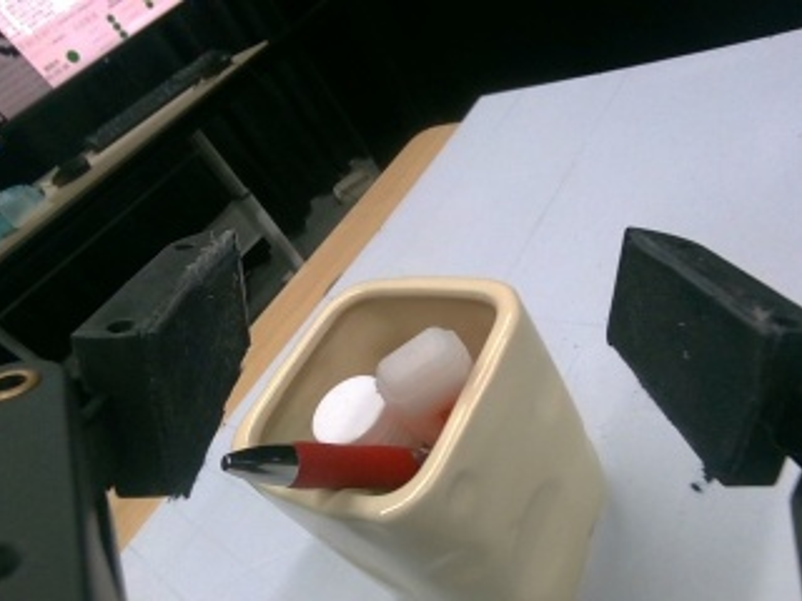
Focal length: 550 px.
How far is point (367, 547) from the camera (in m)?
0.145
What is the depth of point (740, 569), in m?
0.176
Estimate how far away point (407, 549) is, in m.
0.135
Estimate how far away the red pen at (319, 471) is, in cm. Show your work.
Actual size ~ 1.1 cm
Opposite edges: (319, 490), (321, 445)
Apparent size = sqrt((321 - 319)**2 + (490 - 445)**2) = 45 px
Distance = focal length * actual size / apparent size = 550 * 1.1 / 45 = 13.4 cm
